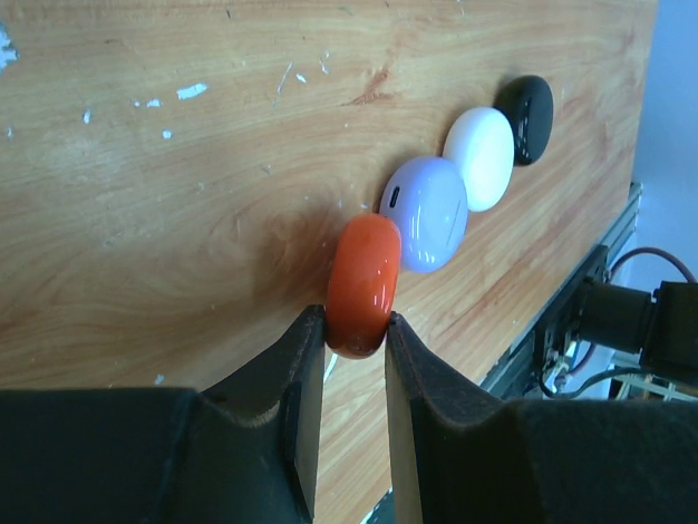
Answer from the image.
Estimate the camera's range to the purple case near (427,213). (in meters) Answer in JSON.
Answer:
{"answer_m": 0.171}
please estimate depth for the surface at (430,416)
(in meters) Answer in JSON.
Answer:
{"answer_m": 0.062}
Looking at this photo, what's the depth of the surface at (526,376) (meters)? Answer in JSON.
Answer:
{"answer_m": 0.384}
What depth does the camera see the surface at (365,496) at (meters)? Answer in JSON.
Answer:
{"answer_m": 0.218}
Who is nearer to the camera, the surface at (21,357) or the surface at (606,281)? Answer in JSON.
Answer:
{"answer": "surface at (21,357)"}
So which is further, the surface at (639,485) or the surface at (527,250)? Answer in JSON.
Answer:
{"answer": "surface at (527,250)"}
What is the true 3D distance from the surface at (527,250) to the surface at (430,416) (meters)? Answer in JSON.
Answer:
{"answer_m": 0.290}
